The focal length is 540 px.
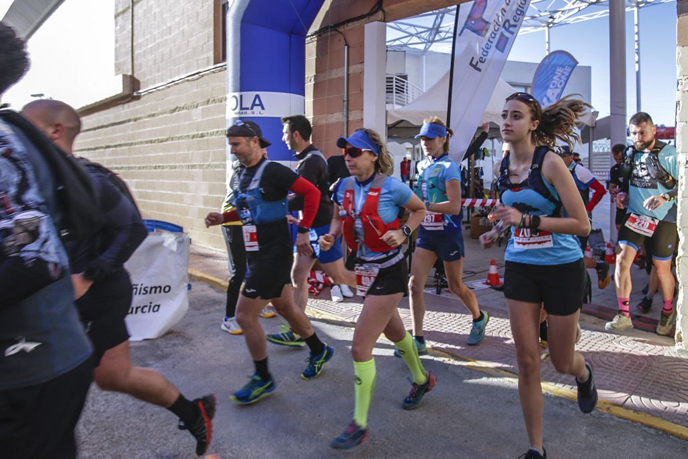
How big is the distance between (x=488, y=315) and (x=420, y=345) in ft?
3.46

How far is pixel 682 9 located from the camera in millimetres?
4527

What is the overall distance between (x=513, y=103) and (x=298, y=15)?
5.23m

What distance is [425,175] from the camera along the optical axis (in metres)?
4.90

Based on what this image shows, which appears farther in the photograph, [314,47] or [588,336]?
[314,47]

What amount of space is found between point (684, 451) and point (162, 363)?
155 inches

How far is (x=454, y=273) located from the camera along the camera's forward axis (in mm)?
4734

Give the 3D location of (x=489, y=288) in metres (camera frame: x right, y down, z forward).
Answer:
(1.99, 0.81, 7.34)

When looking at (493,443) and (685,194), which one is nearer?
(493,443)

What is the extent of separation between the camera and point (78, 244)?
229 centimetres

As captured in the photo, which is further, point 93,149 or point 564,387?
point 93,149

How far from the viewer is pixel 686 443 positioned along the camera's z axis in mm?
3191

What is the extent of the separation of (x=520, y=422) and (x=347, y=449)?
3.98 ft

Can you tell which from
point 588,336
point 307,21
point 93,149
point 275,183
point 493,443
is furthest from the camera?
point 93,149

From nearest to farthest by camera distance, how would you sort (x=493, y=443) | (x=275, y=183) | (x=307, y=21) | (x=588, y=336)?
1. (x=493, y=443)
2. (x=275, y=183)
3. (x=588, y=336)
4. (x=307, y=21)

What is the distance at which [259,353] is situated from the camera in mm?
3877

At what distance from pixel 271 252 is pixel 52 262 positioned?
2474mm

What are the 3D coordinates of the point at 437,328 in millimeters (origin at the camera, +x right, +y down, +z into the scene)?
(959, 1025, 5527)

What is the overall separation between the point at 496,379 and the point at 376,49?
495 cm

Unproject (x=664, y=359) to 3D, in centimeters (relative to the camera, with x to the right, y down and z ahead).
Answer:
(269, 109, 450)

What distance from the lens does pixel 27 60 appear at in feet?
5.16

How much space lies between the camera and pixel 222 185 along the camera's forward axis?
34.0ft

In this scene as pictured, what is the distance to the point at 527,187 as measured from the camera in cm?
302
